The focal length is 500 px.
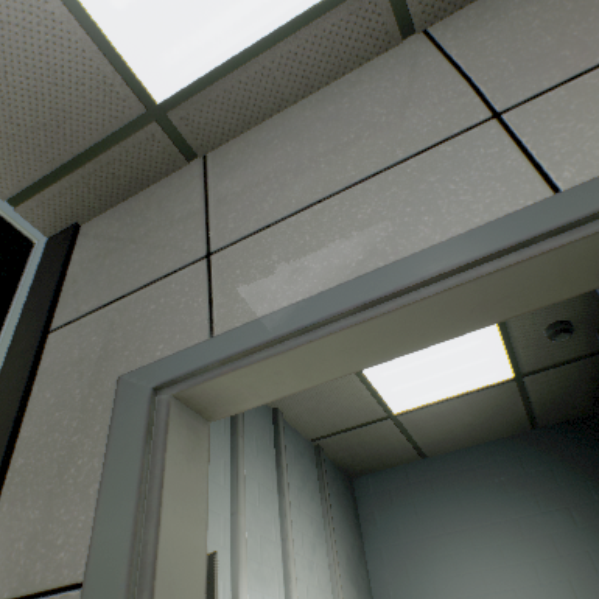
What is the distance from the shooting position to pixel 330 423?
4.12 metres

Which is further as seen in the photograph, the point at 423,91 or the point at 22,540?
the point at 423,91

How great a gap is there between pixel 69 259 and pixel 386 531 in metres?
3.77

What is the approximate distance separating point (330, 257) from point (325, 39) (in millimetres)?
985

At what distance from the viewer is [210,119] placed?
2110mm

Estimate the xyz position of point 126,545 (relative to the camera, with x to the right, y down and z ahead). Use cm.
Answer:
(-41, 59, 114)

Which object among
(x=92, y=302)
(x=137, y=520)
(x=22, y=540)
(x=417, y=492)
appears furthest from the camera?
(x=417, y=492)

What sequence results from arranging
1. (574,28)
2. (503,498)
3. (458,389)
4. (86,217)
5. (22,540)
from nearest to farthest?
(22,540) → (574,28) → (86,217) → (458,389) → (503,498)

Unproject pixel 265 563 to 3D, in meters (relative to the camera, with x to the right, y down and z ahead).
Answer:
(-0.21, 1.59, 2.90)

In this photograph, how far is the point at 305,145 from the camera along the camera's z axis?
188 cm

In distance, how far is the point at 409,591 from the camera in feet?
13.7

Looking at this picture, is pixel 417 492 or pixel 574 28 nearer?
pixel 574 28

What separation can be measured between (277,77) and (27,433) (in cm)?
163

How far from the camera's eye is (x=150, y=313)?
1711 millimetres

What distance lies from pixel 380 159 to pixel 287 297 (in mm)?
555

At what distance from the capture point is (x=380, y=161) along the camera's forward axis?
1613 mm

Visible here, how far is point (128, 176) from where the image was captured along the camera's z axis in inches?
89.0

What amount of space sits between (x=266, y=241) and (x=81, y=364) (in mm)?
793

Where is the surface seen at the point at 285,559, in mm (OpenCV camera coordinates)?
(-96, 1660, 3094)

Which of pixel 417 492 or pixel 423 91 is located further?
pixel 417 492

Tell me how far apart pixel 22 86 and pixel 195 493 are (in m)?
1.69

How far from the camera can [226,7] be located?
182 centimetres

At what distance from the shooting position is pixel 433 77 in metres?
1.75
